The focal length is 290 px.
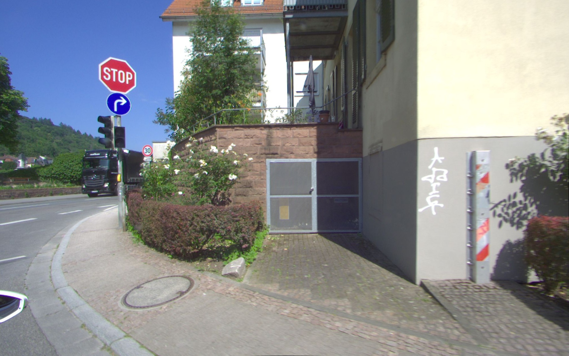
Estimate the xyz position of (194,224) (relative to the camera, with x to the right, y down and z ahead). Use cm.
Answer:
(-135, 59, 437)

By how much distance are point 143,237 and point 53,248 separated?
2072 mm

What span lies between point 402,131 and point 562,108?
68.0 inches

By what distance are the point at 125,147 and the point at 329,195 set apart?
18.6ft

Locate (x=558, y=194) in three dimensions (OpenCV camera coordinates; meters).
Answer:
(3.20, 0.13, 3.40)

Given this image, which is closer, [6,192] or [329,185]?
[329,185]

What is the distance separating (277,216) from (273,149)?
2302mm

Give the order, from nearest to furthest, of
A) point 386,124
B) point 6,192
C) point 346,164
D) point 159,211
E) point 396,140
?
point 396,140 → point 386,124 → point 159,211 → point 346,164 → point 6,192

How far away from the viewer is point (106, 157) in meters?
24.6

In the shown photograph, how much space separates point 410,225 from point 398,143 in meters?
1.18

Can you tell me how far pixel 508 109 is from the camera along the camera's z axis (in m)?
3.42

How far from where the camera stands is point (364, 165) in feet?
21.3

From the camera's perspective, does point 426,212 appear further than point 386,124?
No

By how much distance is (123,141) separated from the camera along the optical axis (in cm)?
788

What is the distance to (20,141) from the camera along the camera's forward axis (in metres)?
26.1

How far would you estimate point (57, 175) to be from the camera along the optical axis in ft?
95.4

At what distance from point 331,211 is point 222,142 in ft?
9.48

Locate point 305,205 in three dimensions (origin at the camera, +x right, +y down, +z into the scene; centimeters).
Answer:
(48, 47, 659)

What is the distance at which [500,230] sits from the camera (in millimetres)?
3431

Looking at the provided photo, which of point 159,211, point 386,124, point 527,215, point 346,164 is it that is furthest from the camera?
point 346,164

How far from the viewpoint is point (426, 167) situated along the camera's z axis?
11.4 ft

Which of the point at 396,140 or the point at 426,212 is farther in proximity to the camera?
the point at 396,140

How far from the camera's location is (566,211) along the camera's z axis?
134 inches
